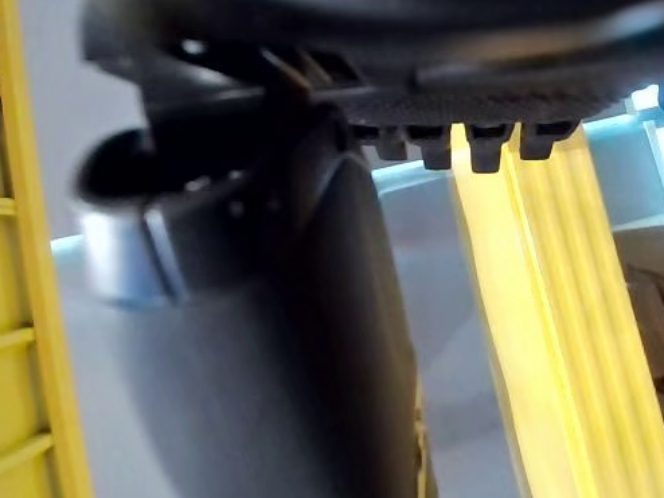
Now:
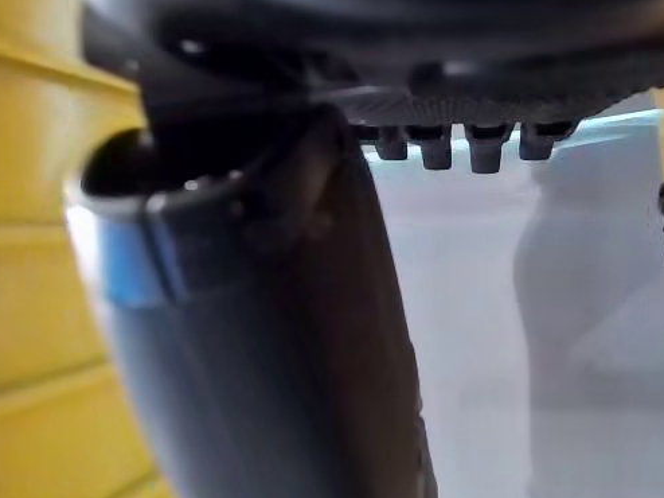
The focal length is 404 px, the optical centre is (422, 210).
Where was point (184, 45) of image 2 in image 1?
on the gripper
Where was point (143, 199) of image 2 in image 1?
on the gripper
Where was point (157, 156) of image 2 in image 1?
on the gripper
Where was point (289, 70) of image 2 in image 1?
on the gripper
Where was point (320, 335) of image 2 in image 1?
on the gripper
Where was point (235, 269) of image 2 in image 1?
on the gripper
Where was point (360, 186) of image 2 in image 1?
on the gripper
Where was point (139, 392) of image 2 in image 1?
on the gripper
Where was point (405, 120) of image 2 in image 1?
on the gripper
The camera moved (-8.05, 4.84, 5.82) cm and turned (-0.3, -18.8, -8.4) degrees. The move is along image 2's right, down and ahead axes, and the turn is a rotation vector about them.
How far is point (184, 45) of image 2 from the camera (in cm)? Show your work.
In image 1: it moves with the camera, so can't triangulate
Estimated depth: about 5.4 cm
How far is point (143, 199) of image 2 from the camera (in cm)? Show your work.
In image 1: it moves with the camera, so can't triangulate
Estimated depth: about 4.2 cm
